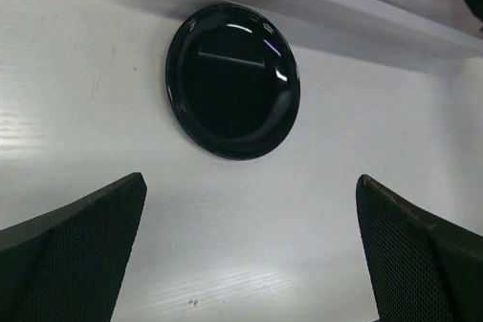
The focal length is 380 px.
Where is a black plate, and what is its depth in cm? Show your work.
Pixel: (231, 76)
Opposite edges: (197, 11), (268, 152)
Span in pixels = √((268 - 197)² + (152 - 11)²) = 158 px
Physical span ≈ 14.7 cm
Depth = focal length × physical span / span in pixels = 380 × 14.7 / 158 = 35.4 cm
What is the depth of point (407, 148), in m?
0.544
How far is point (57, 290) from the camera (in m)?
0.087
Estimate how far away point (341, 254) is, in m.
0.450
